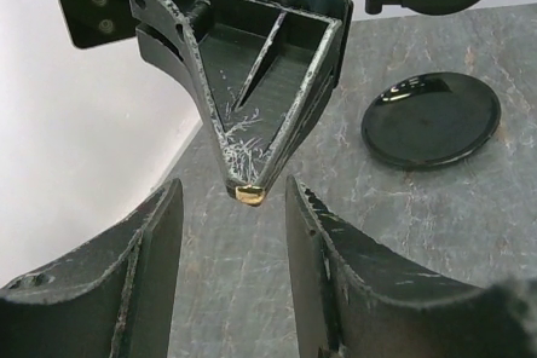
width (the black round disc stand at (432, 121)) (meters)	0.15
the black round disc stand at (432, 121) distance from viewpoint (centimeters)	54
